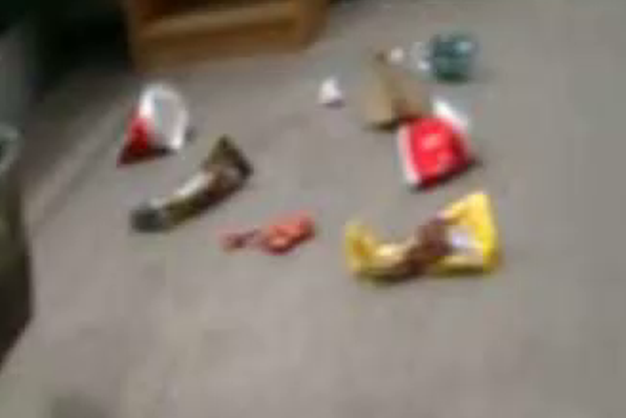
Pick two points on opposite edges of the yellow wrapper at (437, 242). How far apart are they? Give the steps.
Physical size ≈ 17.8 cm
Endpoints: (347, 264), (496, 228)
Size in pixels = √((496 - 347)² + (264 - 228)²) = 153 px
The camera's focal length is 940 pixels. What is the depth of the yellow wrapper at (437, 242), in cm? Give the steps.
Distance from the camera = focal length × physical size / size in pixels = 940 × 17.8 / 153 = 109.4 cm
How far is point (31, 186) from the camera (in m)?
1.658
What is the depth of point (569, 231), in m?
1.144
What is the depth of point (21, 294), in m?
0.903
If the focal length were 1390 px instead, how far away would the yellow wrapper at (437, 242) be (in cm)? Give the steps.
Distance from the camera = focal length × physical size / size in pixels = 1390 × 17.8 / 153 = 161.7 cm
